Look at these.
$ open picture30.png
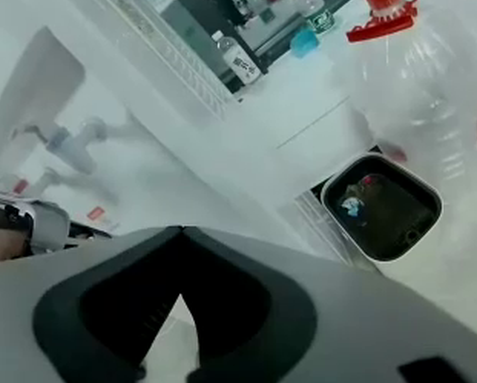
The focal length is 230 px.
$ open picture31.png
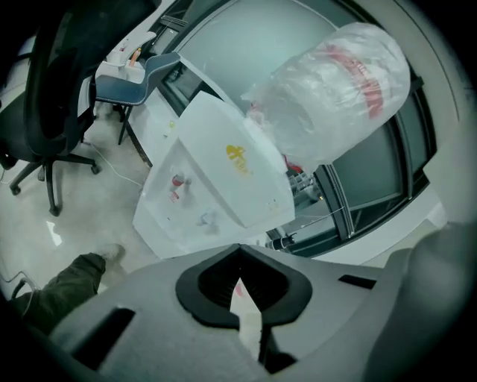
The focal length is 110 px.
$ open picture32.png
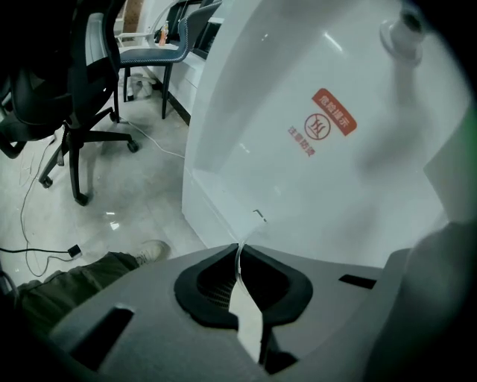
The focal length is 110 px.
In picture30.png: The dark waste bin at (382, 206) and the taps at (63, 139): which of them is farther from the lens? The dark waste bin.
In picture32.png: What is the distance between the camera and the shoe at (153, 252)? 37.2 centimetres.
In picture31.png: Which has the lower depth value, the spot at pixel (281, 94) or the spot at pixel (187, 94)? The spot at pixel (281, 94).
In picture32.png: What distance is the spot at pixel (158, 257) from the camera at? 37.2 centimetres.
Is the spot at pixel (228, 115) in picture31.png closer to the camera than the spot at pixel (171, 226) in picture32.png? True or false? True.
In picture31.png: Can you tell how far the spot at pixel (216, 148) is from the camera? 18.6 centimetres.
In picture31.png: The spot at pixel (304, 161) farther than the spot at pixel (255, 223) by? 3.7 centimetres.
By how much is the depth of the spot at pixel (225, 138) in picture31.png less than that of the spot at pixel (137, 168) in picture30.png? 5.5 centimetres.
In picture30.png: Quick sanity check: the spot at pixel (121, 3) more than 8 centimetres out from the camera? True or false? True.
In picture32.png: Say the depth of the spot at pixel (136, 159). 47.8 centimetres.
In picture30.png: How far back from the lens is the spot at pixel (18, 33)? 9.7 centimetres.
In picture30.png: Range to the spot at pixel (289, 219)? 29.0 centimetres.
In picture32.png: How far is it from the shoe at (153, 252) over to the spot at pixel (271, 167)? 55.0 centimetres.
